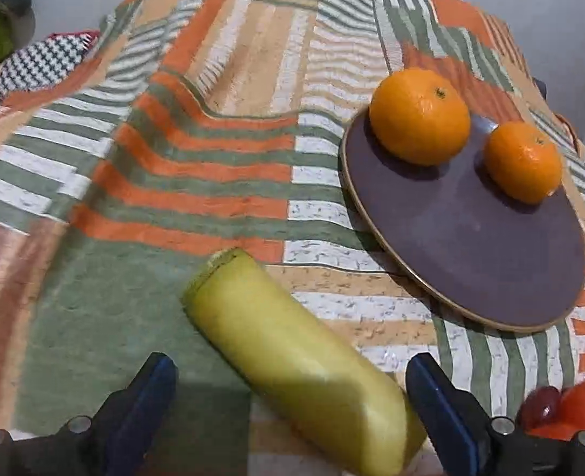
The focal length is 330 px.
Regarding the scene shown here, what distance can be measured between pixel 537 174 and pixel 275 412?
0.213m

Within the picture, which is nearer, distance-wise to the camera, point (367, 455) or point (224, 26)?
point (367, 455)

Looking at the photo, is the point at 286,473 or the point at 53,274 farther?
the point at 53,274

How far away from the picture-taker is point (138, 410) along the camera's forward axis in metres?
0.075

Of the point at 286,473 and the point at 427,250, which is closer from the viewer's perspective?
the point at 286,473

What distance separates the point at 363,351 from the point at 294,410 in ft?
0.146

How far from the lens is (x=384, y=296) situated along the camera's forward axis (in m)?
0.151

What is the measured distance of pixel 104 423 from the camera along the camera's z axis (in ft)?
0.212

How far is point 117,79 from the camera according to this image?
0.827 ft

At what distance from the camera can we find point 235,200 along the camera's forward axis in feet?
0.572

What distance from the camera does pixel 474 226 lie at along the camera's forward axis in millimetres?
183

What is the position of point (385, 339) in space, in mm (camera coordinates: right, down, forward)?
(41, 44, 138)

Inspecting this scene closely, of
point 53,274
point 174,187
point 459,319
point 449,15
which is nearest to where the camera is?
point 53,274

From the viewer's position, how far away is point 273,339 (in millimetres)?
110

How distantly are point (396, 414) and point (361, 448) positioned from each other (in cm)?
1.7

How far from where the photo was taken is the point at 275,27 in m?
0.286

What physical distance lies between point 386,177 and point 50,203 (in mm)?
182

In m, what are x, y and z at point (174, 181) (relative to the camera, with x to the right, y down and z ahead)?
(-0.065, -0.032, 0.176)

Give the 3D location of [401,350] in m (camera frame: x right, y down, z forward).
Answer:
(0.048, 0.049, 0.135)

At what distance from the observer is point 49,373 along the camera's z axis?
102 millimetres

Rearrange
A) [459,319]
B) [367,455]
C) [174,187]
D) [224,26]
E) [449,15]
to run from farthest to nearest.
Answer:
[449,15], [224,26], [174,187], [459,319], [367,455]

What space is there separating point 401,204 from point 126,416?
0.162 m

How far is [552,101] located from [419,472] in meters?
1.989
